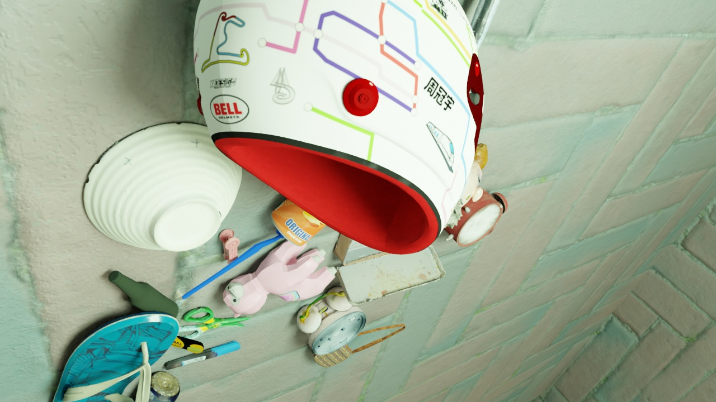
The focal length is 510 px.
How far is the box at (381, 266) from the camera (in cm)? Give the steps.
Opposite edges: (337, 273), (445, 273)
Real size across the view ≈ 18.7 cm
Size in the image = 445 - 337 = 108 px
Depth = focal length × real size / size in the image = 510 × 18.7 / 108 = 88.3 cm
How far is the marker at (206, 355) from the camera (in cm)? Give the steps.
Opposite edges: (163, 368), (239, 343)
Real size across the view ≈ 13.1 cm
Size in the image = √((239 - 163)² + (368 - 343)²) = 80 px
Depth = focal length × real size / size in the image = 510 × 13.1 / 80 = 83.5 cm
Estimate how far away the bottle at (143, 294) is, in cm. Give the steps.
Opposite edges: (109, 273), (176, 317)
Real size across the view ≈ 10.2 cm
Size in the image = √((176 - 109)² + (317 - 273)²) = 80 px
Depth = focal length × real size / size in the image = 510 × 10.2 / 80 = 65.0 cm
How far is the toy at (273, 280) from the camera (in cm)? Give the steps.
Opposite edges: (233, 316), (325, 252)
Real size across the view ≈ 16.9 cm
Size in the image = √((325 - 233)² + (316 - 252)²) = 112 px
Depth = focal length × real size / size in the image = 510 × 16.9 / 112 = 77.0 cm
